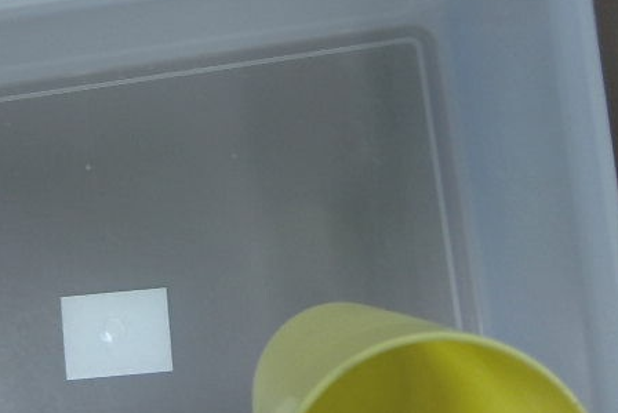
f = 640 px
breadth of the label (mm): 44
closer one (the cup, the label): cup
